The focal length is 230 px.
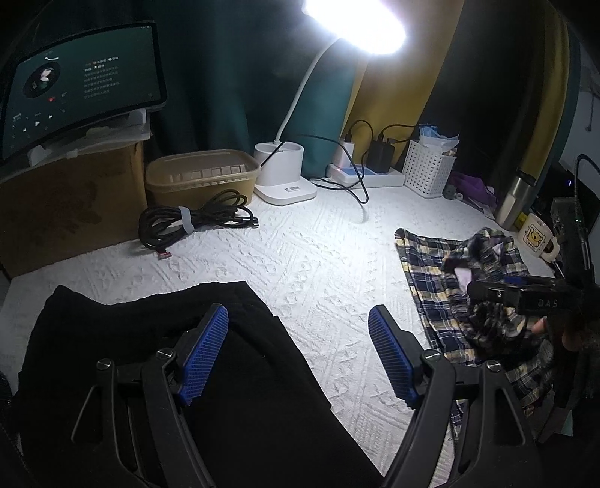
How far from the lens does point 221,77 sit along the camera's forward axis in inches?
9.73

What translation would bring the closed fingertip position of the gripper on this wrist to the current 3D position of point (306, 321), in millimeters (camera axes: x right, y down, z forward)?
(9, 28, 66)

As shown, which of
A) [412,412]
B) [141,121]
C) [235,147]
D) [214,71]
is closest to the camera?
[412,412]

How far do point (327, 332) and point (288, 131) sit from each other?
312 millimetres

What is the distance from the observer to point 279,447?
0.105 meters

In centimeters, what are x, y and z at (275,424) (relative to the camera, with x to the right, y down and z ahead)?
(-1.4, 11.3, 11.7)

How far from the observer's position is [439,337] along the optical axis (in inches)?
7.16

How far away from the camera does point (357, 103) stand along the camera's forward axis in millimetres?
376

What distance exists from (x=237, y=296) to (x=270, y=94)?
297 millimetres

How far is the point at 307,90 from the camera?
28.1cm

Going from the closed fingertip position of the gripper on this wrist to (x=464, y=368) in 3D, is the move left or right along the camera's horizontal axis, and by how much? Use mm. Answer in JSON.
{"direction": "right", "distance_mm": 64}

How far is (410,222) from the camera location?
36.4 centimetres

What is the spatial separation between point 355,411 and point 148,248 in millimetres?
256

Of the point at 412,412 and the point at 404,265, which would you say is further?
the point at 404,265

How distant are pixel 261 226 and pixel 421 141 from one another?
1.292 feet

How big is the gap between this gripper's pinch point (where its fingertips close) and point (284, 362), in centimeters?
5.3

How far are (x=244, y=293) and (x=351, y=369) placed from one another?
0.374 ft

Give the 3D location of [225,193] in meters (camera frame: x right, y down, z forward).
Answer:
(-0.091, -0.072, 0.278)

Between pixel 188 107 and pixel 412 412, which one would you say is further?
pixel 188 107

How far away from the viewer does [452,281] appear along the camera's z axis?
238 mm

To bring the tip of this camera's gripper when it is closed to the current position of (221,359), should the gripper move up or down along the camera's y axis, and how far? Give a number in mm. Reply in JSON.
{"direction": "down", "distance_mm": 41}

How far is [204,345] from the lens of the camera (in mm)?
85

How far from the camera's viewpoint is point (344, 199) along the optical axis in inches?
15.22

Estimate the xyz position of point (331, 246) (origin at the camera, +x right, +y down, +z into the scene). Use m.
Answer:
(0.042, -0.004, 0.282)

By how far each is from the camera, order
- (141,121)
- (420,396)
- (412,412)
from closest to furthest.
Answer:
(420,396), (412,412), (141,121)

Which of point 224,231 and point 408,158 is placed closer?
point 224,231

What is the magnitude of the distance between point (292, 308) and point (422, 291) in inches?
5.86
